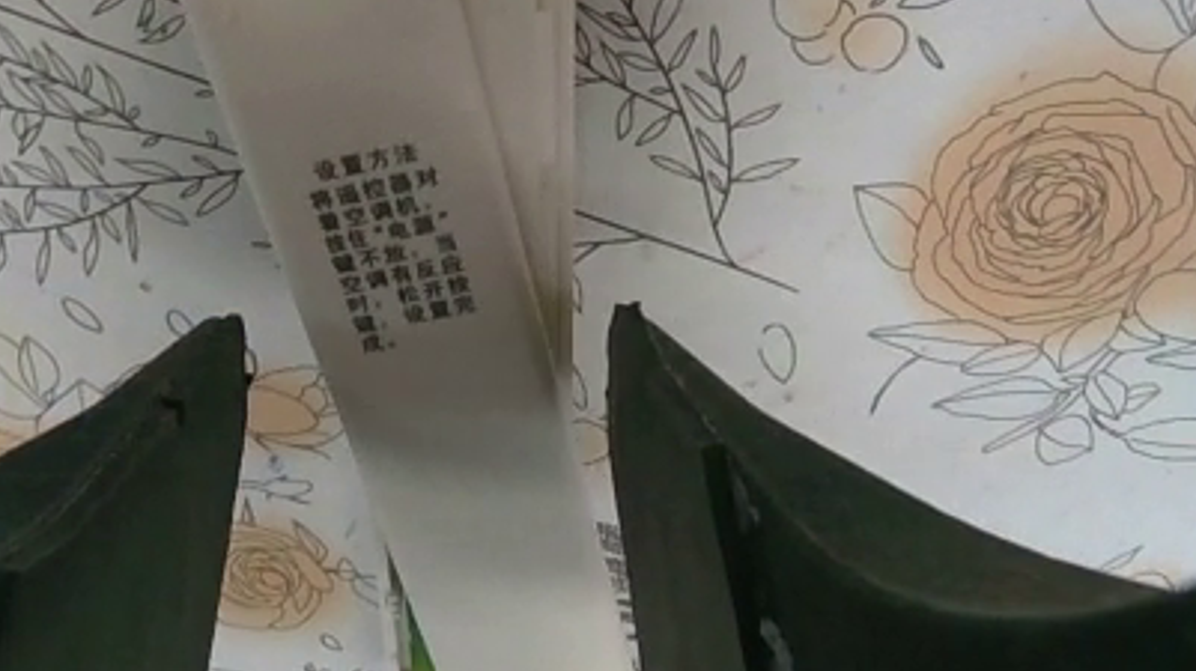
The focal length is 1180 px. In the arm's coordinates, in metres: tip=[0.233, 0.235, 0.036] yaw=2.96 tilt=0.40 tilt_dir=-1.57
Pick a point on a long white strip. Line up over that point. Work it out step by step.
Long white strip: at (338, 55)
Where the gripper would land: (425, 345)
Error right in the image ≈ -0.009 m
Error up in the image ≈ 0.041 m
Image right, in the arm's axes = (cos(yaw), sin(yaw)) = (cos(2.96), sin(2.96)) = (-0.984, 0.181)
Image up, in the arm's axes = (-sin(yaw), cos(yaw)) = (-0.181, -0.984)
Move = error right × image right + error up × image up = -0.009 × (-0.984, 0.181) + 0.041 × (-0.181, -0.984) = (0.001, -0.042) m
New position = tip + move = (0.233, 0.235) + (0.001, -0.042) = (0.234, 0.193) m
Length of the move = √(0.001² + (-0.042)²) = 0.042 m
Lined up to begin with (within 0.02 m)? 0.042 ≥ 0.02, so no
